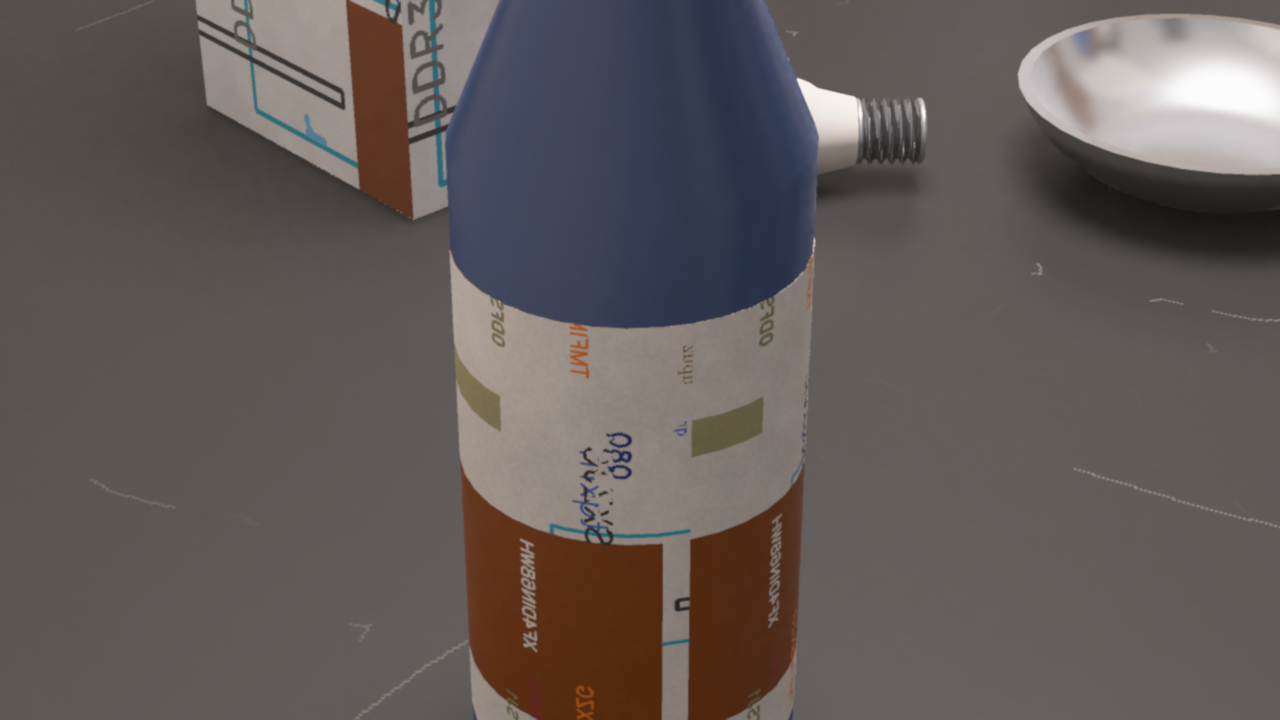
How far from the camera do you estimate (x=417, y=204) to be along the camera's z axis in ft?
1.793

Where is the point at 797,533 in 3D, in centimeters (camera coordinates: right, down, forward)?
(2.4, 2.7, 34.8)

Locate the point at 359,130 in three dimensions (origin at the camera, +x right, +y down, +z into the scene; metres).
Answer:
(-0.069, -0.056, 0.552)

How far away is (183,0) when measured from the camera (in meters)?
0.670

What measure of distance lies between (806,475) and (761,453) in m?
0.128

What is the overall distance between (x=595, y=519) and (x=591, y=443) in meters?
0.013

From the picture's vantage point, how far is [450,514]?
442 millimetres

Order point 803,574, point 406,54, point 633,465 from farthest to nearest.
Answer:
1. point 406,54
2. point 803,574
3. point 633,465

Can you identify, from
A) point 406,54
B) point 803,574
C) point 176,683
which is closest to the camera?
point 176,683

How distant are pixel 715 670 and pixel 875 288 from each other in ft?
0.637

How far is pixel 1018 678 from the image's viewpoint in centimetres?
39.9

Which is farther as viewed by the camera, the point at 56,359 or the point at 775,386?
the point at 56,359

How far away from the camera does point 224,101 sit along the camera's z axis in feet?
1.959

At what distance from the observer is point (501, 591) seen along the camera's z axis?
0.341 m

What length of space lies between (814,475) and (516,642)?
12.4cm

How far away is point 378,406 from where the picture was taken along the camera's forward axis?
0.476 m

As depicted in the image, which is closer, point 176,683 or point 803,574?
point 176,683

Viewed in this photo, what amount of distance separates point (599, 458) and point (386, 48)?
0.235 m

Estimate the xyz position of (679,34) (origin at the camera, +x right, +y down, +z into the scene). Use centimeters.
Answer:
(0.5, -4.3, 29.6)

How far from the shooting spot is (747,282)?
0.309m

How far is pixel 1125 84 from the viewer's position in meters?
0.595

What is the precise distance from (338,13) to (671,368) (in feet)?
0.839
